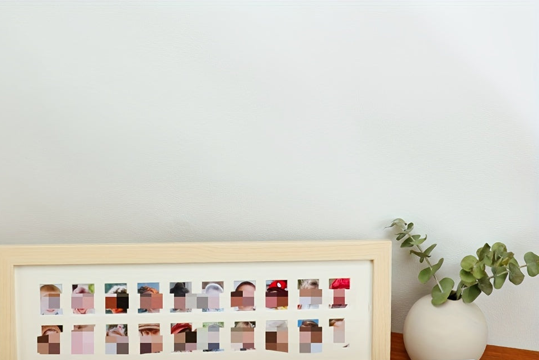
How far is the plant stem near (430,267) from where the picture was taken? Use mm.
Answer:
About 1218 millimetres from the camera.
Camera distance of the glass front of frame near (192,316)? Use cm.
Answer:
Estimated at 118.6 centimetres.
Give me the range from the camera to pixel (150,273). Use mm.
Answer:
1185 millimetres.
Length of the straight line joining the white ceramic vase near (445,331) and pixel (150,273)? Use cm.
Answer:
Estimated: 33.8 centimetres.
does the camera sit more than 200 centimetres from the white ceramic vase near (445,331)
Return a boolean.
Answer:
false
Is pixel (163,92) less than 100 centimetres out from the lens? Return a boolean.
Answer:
false
